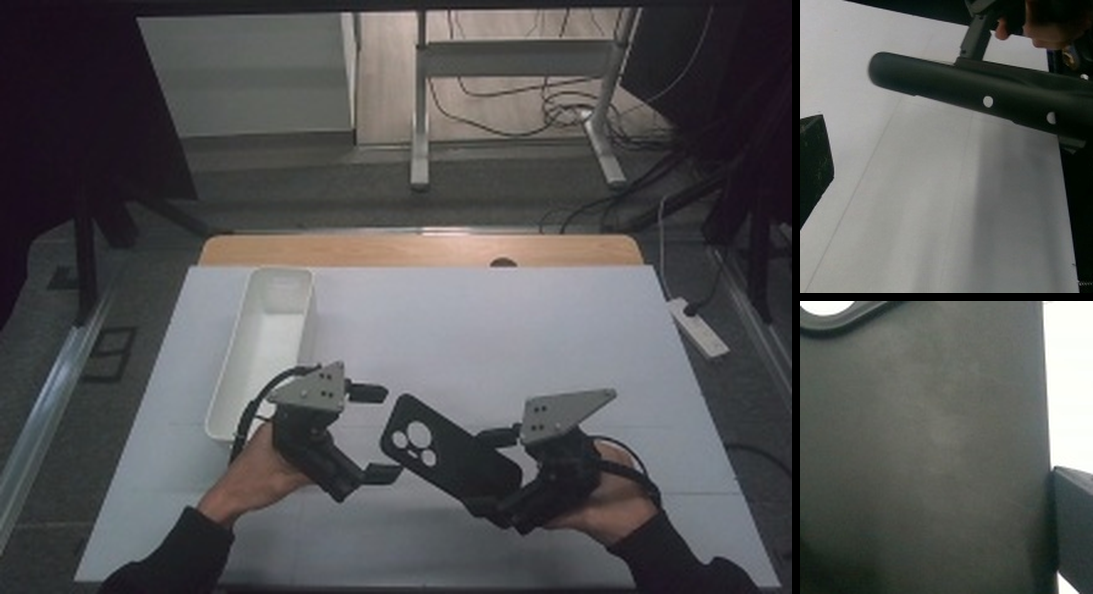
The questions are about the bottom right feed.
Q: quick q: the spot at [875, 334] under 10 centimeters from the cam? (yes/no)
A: Yes
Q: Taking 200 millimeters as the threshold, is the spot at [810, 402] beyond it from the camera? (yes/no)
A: No
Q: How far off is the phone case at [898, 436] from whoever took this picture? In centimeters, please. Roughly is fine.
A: 8 centimeters, roughly.
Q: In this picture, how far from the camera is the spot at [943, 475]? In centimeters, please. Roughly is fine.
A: Its depth is about 8 centimeters.
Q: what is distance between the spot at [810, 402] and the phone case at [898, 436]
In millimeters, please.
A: About 21 millimeters, straight-line.
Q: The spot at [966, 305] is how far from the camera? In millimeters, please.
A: The spot at [966, 305] sits about 92 millimeters away.
